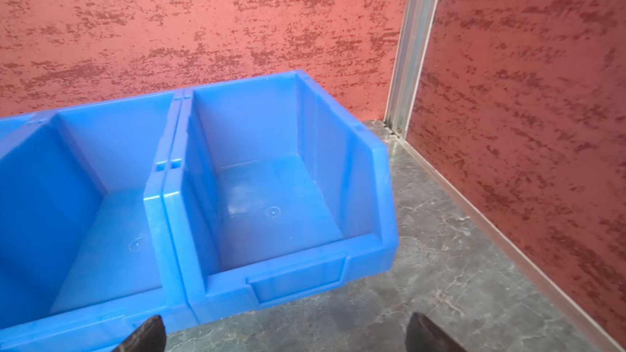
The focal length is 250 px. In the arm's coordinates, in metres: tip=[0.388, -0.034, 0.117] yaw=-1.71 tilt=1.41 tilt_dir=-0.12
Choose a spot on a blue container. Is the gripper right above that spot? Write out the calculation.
Blue container: pixel (277, 191)
Spot straight below the gripper: below the image
Error right in the image ≈ -0.012 m
Error up in the image ≈ 0.209 m
Image right, in the arm's axes = (cos(yaw), sin(yaw)) = (cos(-1.71), sin(-1.71)) = (-0.139, -0.990)
Image up, in the arm's axes = (-sin(yaw), cos(yaw)) = (0.990, -0.139)
Move = error right × image right + error up × image up = -0.012 × (-0.139, -0.990) + 0.209 × (0.990, -0.139) = (0.209, -0.017) m
Goal = tip + move = (0.388, -0.034) + (0.209, -0.017) = (0.597, -0.051) m
Distance to move = √(0.209² + (-0.017)²) = 0.210 m
Lined up (within 0.02 m)? 0.210 ≥ 0.02, so no
